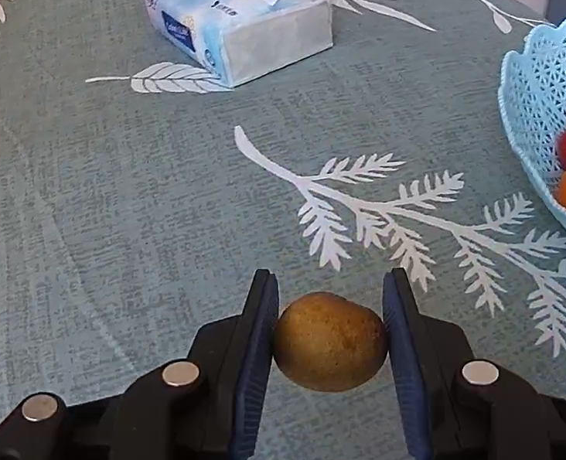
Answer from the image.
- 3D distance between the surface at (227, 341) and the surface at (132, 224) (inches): 5.8
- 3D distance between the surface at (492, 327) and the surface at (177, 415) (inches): 6.0
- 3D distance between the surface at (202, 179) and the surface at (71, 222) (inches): 2.9
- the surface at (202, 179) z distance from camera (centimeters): 24.8
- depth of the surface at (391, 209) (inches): 9.1
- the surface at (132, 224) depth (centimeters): 23.0
